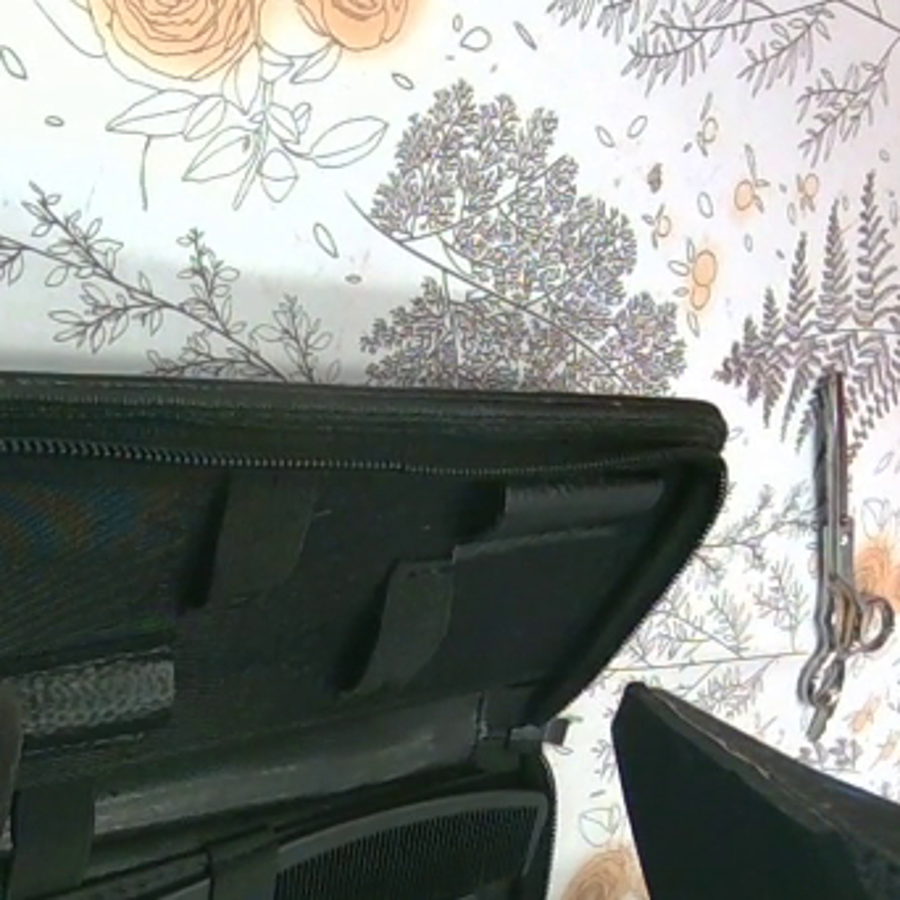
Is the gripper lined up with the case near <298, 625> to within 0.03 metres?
nope
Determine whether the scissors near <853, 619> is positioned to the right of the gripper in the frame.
yep
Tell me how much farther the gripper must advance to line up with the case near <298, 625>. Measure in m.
0.052
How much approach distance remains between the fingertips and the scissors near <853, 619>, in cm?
17.7
